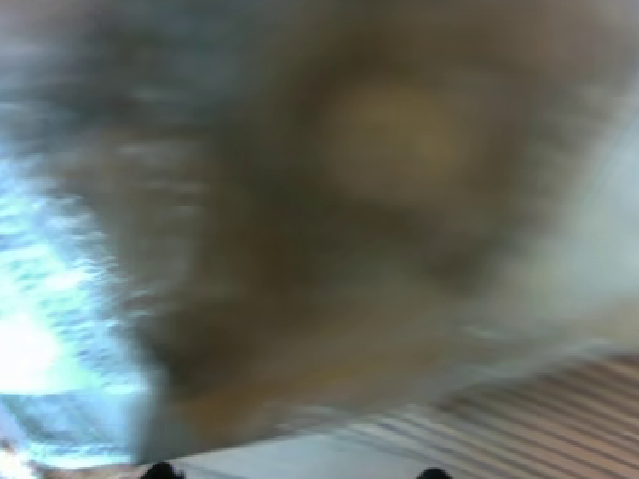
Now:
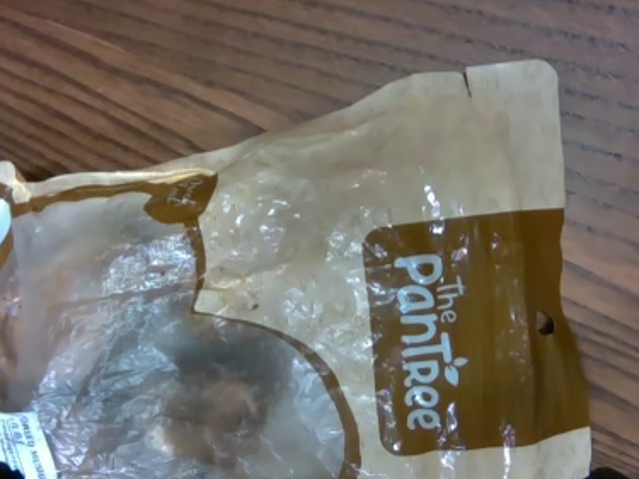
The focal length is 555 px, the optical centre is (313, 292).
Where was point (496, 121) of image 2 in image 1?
out of view
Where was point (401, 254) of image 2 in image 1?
out of view
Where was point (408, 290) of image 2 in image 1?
out of view
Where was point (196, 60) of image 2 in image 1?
out of view
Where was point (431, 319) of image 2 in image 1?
out of view
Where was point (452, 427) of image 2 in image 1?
out of view
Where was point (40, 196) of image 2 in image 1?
out of view
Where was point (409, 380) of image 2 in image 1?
out of view
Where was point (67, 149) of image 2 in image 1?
out of view
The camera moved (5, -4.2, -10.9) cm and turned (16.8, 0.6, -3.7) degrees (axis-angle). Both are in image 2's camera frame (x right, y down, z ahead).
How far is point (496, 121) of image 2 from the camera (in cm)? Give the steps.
Match in image 1: out of view, so can't triangulate
Depth by eye ≈ 16.6 cm
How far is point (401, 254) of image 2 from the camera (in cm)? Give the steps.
Match in image 1: out of view, so can't triangulate
Depth by eye ≈ 15.5 cm
